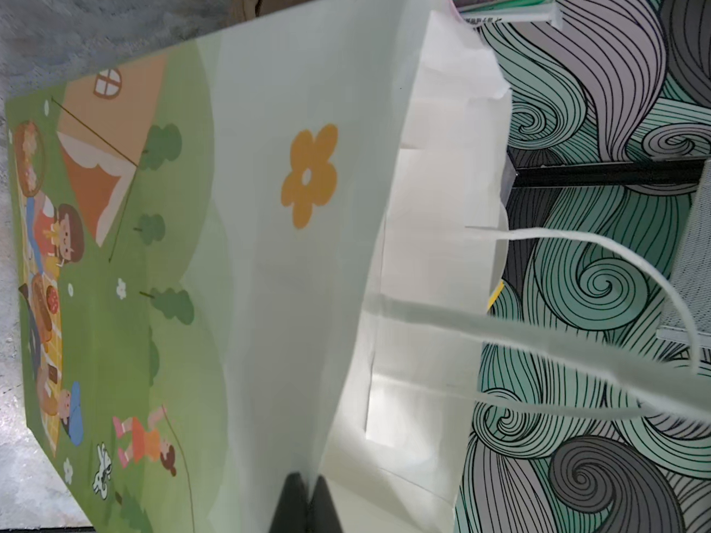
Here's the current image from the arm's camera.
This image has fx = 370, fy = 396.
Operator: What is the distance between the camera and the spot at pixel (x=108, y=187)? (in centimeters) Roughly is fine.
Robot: Around 14cm.
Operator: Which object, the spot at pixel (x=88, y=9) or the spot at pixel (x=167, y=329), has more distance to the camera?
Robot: The spot at pixel (x=88, y=9).
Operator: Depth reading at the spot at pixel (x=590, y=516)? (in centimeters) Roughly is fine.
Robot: Around 66cm.
